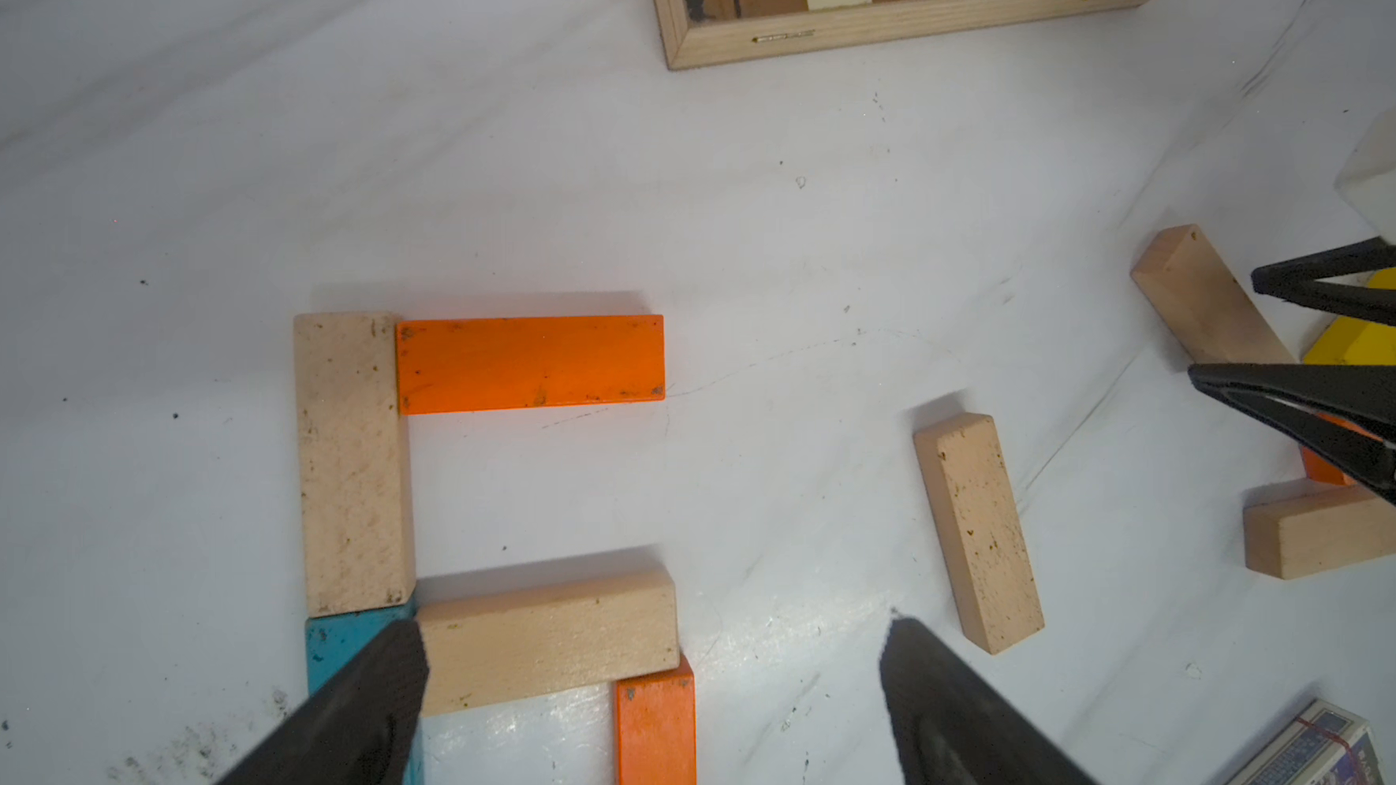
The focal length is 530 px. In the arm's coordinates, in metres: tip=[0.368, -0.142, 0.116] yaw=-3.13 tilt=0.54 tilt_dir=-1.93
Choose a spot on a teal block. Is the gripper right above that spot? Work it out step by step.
Teal block: at (340, 634)
Going straight down, the gripper lands at: (597, 505)
Error right in the image ≈ -0.082 m
Error up in the image ≈ -0.030 m
Image right, in the arm's axes = (cos(yaw), sin(yaw)) = (cos(-3.13), sin(-3.13)) = (-1.000, -0.012)
Image up, in the arm's axes = (-sin(yaw), cos(yaw)) = (0.012, -1.000)
Move = error right × image right + error up × image up = -0.082 × (-1.000, -0.012) + (-0.030) × (0.012, -1.000) = (0.082, 0.031) m
New position = tip + move = (0.368, -0.142) + (0.082, 0.031) = (0.450, -0.111) m
Distance to move = √(0.082² + 0.031²) = 0.088 m
Lined up (within 0.02 m)? 0.088 ≥ 0.02, so no
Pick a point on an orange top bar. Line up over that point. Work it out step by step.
Orange top bar: at (476, 362)
Going straight down, the gripper lands at: (597, 505)
Error right in the image ≈ -0.041 m
Error up in the image ≈ 0.050 m
Image right, in the arm's axes = (cos(yaw), sin(yaw)) = (cos(-3.13), sin(-3.13)) = (-1.000, -0.012)
Image up, in the arm's axes = (-sin(yaw), cos(yaw)) = (0.012, -1.000)
Move = error right × image right + error up × image up = -0.041 × (-1.000, -0.012) + 0.050 × (0.012, -1.000) = (0.042, -0.050) m
New position = tip + move = (0.368, -0.142) + (0.042, -0.050) = (0.410, -0.192) m
Distance to move = √(0.042² + (-0.050)²) = 0.065 m
Already lined up (within 0.02 m)? 0.065 ≥ 0.02, so no
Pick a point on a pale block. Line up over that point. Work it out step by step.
Pale block: at (356, 460)
Going straight down, the gripper lands at: (597, 505)
Error right in the image ≈ -0.078 m
Error up in the image ≈ 0.021 m
Image right, in the arm's axes = (cos(yaw), sin(yaw)) = (cos(-3.13), sin(-3.13)) = (-1.000, -0.012)
Image up, in the arm's axes = (-sin(yaw), cos(yaw)) = (0.012, -1.000)
Move = error right × image right + error up × image up = -0.078 × (-1.000, -0.012) + 0.021 × (0.012, -1.000) = (0.078, -0.020) m
New position = tip + move = (0.368, -0.142) + (0.078, -0.020) = (0.446, -0.162) m
Distance to move = √(0.078² + (-0.020)²) = 0.081 m
Already lined up (within 0.02 m)? 0.081 ≥ 0.02, so no
